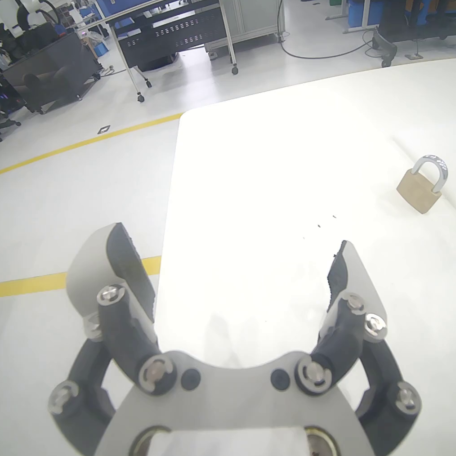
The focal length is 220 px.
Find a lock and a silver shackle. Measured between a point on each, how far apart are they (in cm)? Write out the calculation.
Lock: pixel (414, 188), depth ≈ 24.1 cm
Silver shackle: pixel (442, 167), depth ≈ 22.3 cm
Gap across the image ≈ 2.8 cm
Depth gap = 24.1 − 22.3 = 1.8 cm
Straight-line distance = √(gap across the image² + depth gap²) = √(2.8² + 1.8²) = 3.3 cm
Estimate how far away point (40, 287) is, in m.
1.307
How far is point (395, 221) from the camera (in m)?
0.246
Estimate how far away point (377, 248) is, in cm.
23.3
